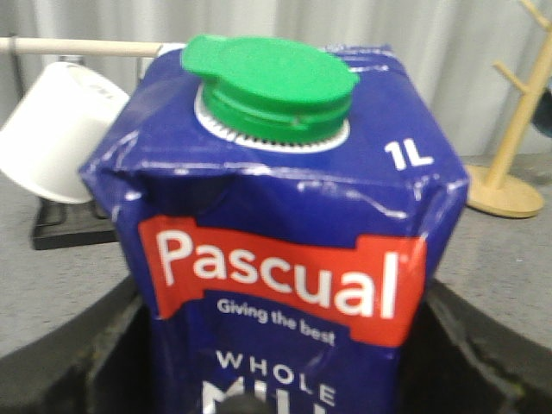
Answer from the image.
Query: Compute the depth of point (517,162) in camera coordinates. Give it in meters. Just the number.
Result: 0.687
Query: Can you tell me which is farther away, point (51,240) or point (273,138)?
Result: point (51,240)
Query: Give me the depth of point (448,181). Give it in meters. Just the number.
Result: 0.068
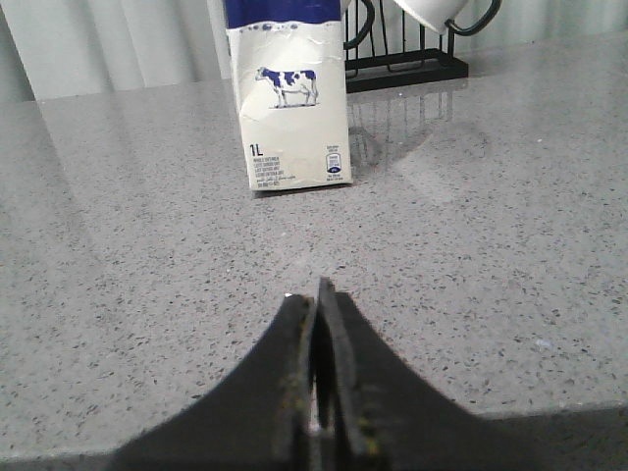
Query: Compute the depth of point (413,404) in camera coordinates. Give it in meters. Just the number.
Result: 0.069
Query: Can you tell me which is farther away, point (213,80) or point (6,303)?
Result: point (213,80)
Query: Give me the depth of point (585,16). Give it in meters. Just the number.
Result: 0.743
